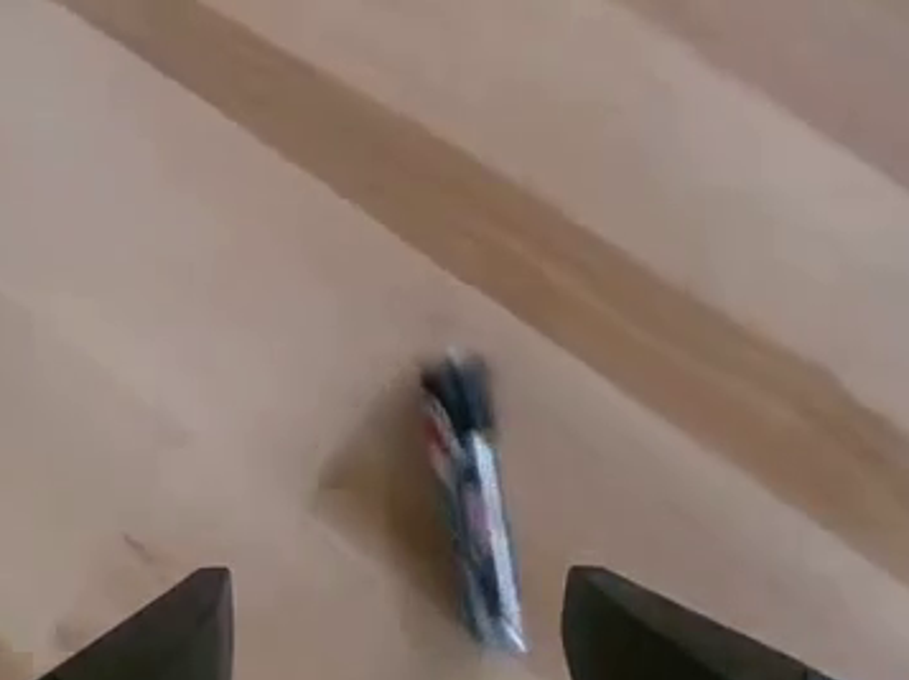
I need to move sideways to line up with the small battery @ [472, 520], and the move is 11 mm right.
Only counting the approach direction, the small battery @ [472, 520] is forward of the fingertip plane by 25 mm.
